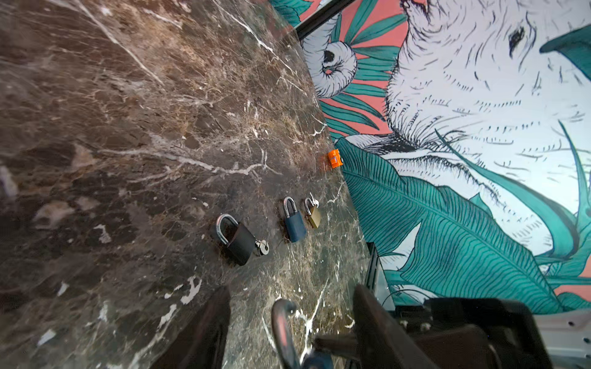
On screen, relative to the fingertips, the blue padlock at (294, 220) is higher.
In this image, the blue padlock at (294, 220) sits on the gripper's right.
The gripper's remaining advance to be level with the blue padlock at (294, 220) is 19 cm.
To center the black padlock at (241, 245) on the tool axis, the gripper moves 5 cm left and 6 cm down.
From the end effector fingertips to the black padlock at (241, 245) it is 13 cm.
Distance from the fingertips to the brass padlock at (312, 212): 29 cm.
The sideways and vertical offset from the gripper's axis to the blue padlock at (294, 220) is 1 cm right and 10 cm down.
